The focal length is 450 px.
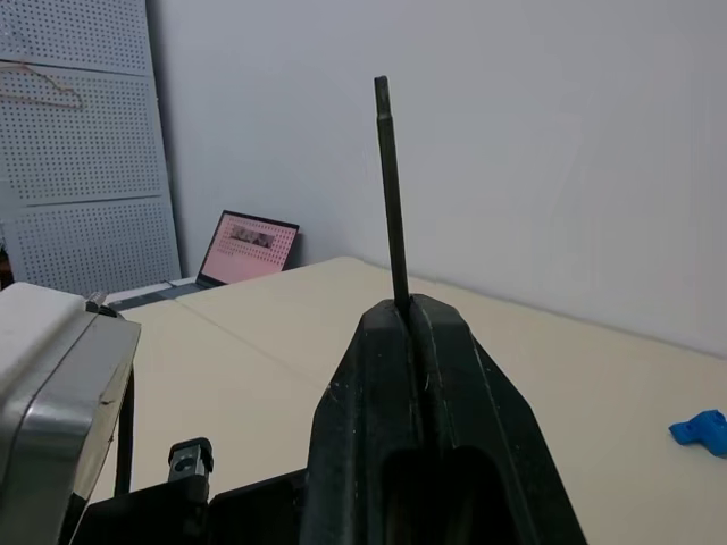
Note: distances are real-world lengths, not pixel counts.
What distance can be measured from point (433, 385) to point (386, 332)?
0.014 m

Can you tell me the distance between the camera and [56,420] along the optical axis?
73 millimetres

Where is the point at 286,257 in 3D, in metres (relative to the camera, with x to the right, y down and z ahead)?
(-0.169, -0.036, 1.087)

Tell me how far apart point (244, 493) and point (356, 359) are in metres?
0.088

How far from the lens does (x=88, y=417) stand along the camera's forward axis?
0.244 feet

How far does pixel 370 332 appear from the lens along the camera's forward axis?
0.077m

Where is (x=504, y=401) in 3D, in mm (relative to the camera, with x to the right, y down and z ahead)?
(22, 19, 65)

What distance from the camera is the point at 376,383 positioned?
0.066m

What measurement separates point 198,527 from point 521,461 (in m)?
0.106

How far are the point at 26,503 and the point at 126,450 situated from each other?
90 mm

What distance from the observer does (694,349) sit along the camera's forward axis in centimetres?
53.9

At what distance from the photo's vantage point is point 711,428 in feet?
1.170

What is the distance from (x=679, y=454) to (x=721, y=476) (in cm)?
2.7

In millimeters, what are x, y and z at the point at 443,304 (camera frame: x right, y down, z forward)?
(17, 6, 86)

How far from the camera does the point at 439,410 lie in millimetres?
63

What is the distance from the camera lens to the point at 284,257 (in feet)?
3.575

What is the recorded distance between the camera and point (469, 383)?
66mm
